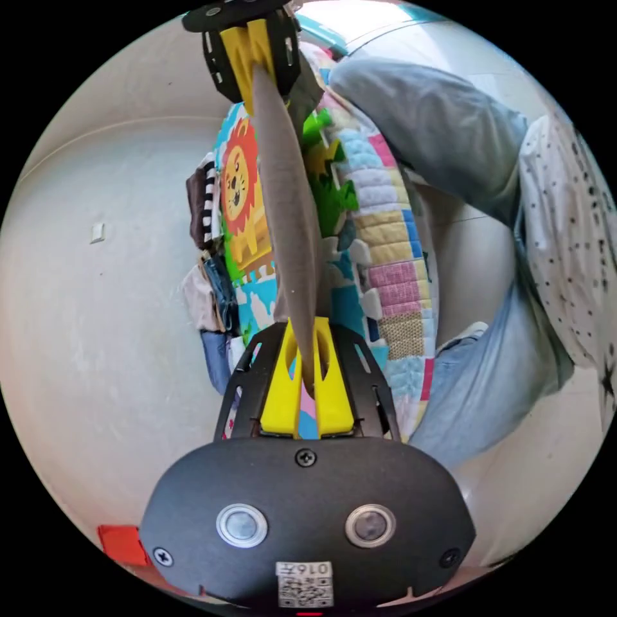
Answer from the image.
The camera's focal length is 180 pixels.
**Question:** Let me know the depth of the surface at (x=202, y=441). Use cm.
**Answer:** The surface at (x=202, y=441) has a depth from the camera of 95.2 cm.

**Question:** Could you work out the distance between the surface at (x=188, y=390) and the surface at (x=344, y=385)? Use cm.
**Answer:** The real-world distance between the surface at (x=188, y=390) and the surface at (x=344, y=385) is approximately 126.2 cm.

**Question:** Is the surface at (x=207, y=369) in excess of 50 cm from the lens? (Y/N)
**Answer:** Y.

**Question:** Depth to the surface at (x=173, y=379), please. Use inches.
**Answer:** The range from the camera to the surface at (x=173, y=379) is 35.0 in.

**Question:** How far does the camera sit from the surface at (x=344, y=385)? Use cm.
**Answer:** Relative to the camera, the surface at (x=344, y=385) sits at a depth of 7.5 cm.

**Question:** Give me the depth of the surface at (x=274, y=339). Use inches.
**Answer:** The camera sees the surface at (x=274, y=339) at a depth of 3.9 in.

